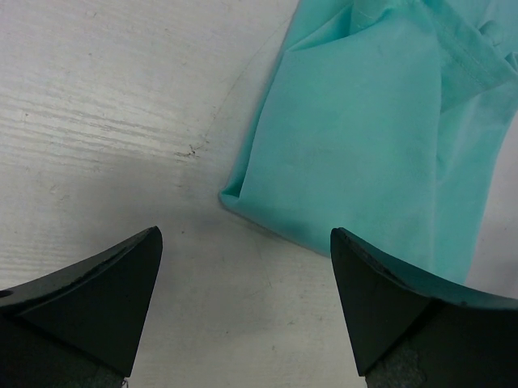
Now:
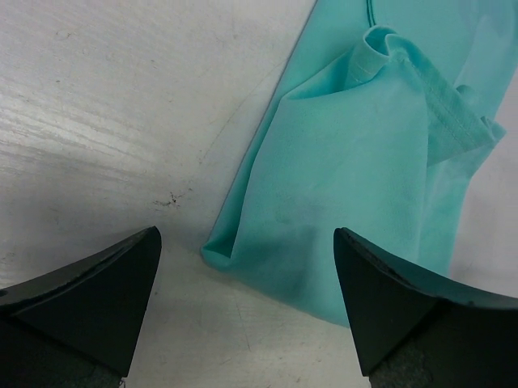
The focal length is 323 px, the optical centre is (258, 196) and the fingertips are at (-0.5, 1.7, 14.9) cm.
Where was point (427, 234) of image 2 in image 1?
[456, 184]
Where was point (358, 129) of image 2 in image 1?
[362, 74]
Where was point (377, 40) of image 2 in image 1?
out of view
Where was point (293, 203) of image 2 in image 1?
[298, 147]
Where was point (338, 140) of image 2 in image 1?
[341, 86]
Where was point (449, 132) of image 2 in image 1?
[465, 71]
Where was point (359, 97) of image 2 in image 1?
[362, 42]
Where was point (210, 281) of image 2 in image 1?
[231, 223]
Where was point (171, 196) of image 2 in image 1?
[190, 148]
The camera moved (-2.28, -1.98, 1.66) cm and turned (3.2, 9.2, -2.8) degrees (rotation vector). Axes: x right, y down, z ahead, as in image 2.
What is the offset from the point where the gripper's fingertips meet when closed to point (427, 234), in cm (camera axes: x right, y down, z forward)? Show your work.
Match in image 1: (456, 184)
Lens distortion: small
Without the rotation = (456, 184) rotated by (-3.2, -9.2, 2.8) degrees = (390, 210)
Disparity in x = 390 - 427 = -37 px
Pixels from centre = 390 - 258 = 132 px
Depth = (focal length * move right - pixels from centre * move ahead) / disparity = (323 * (-2.28) - 132 * 1.66) / (-37) = (-736.44 - 219.12) / (-37) = -955.56 / (-37) = 25.8 cm
Right of the camera ≈ 13.7 cm
Down from the camera ≈ 3.1 cm
Offset = (right, down, depth) - fingertips = (13.7, 3.1, 25.8) - (-0.5, 1.7, 14.9) = (14.2, 1.4, 10.9) cm
Would closing now pinch that exact spot? no
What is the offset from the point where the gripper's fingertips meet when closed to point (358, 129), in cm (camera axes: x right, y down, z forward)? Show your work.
Match in image 1: (362, 74)
Lens distortion: small
Without the rotation = (362, 74) rotated by (-3.2, -9.2, 2.8) degrees = (311, 102)
Disparity in x = 311 - 358 = -47 px
Pixels from centre = 311 - 258 = 53 px
Depth = (focal length * move right - pixels from centre * move ahead) / disparity = (323 * (-2.28) - 53 * 1.66) / (-47) = (-736.44 - 87.98) / (-47) = -824.42 / (-47) = 17.5 cm
Right of the camera = (x - centre x) * depth / focal length = (358 - 258) * 17.5 / 323 = 5.4 cm
Down from the camera = (y - centre y) * depth / focal length = (129 - 196) * 17.5 / 323 = -3.6 cm
Offset = (right, down, depth) - fingertips = (5.4, -3.6, 17.5) - (-0.5, 1.7, 14.9) = (5.9, -5.3, 2.6) cm
Would closing now pinch that exact spot? no
